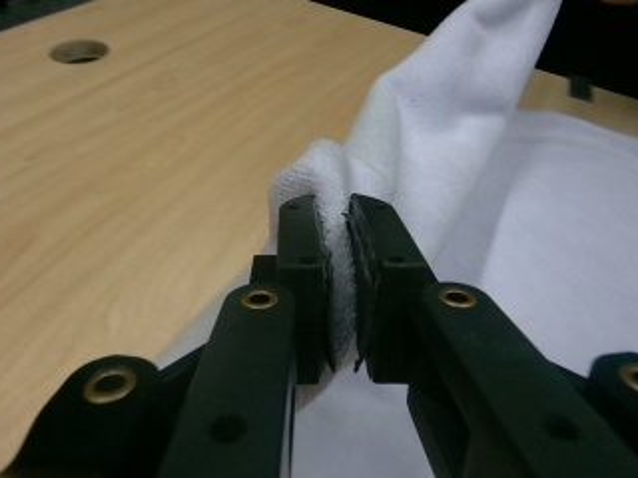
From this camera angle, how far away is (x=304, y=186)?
11.7 cm

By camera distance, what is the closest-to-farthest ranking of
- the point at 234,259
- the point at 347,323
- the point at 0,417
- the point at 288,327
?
1. the point at 288,327
2. the point at 347,323
3. the point at 0,417
4. the point at 234,259

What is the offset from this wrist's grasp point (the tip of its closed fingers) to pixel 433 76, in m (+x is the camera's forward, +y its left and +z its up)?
(0.051, -0.037, 0.068)

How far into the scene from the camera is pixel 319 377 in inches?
3.51

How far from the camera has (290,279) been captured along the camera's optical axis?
0.083m

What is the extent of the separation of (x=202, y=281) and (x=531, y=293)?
0.178m

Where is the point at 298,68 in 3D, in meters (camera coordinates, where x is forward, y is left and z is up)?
(0.392, 0.019, 0.156)

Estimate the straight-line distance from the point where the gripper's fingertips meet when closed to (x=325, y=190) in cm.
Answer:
2.0

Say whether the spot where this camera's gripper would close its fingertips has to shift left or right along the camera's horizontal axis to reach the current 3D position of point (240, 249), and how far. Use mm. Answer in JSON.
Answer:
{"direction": "left", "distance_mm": 50}

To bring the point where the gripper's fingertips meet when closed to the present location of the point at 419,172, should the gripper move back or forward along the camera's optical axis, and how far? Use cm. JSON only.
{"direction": "forward", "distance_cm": 3.8}

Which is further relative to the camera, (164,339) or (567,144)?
(567,144)

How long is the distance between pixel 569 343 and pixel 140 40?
42.3 centimetres

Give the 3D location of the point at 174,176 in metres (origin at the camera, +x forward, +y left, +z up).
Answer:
(0.274, 0.093, 0.040)

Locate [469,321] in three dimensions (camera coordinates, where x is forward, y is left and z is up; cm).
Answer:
(7.0, -2.4, -1.3)

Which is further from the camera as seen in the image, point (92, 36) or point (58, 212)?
point (92, 36)

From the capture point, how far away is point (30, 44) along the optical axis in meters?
0.377

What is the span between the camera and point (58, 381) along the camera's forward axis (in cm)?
17.9

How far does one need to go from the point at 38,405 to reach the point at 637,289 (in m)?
0.309

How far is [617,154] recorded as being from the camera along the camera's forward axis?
13.66 inches

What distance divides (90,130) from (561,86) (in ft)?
1.382

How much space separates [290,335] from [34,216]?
0.236 metres

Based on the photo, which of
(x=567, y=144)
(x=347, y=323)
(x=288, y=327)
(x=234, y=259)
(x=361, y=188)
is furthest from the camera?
(x=567, y=144)

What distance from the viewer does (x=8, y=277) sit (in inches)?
8.28

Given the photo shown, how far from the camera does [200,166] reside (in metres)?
0.284

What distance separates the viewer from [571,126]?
1.196 feet

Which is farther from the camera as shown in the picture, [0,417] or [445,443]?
[0,417]
